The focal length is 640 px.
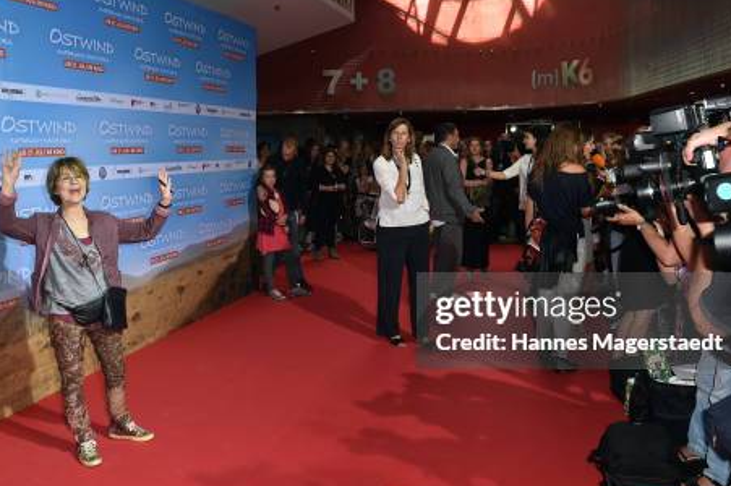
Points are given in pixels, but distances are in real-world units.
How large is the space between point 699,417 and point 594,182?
203 cm

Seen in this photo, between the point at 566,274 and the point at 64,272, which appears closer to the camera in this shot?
the point at 64,272

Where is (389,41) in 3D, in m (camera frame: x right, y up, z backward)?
(0.41, 3.45, -10.81)

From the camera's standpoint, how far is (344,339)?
15.8 ft

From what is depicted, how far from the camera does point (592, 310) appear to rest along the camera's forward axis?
4408 mm

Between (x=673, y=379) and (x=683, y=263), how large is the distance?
575 millimetres

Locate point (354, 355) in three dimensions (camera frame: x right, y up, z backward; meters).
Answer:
(-0.08, -0.77, -4.45)

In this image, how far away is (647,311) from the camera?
3685 millimetres

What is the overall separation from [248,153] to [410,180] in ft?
8.09

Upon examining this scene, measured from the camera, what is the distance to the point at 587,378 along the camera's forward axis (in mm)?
4041

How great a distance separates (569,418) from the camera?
3.46 m

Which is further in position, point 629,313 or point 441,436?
point 629,313

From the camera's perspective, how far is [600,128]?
13203 mm

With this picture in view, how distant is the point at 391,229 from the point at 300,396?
1377 mm

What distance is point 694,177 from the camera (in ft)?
7.36

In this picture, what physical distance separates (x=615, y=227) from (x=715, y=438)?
2330 millimetres

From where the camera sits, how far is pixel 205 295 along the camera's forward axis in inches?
216

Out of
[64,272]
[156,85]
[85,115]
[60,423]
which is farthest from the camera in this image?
[156,85]

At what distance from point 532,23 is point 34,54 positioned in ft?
30.0

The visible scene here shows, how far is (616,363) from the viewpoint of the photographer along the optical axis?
3.86 m

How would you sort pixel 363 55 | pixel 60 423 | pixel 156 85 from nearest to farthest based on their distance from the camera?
pixel 60 423 → pixel 156 85 → pixel 363 55

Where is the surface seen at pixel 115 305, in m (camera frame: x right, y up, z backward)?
(-1.15, -0.29, -2.89)

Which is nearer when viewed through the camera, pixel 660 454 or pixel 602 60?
pixel 660 454
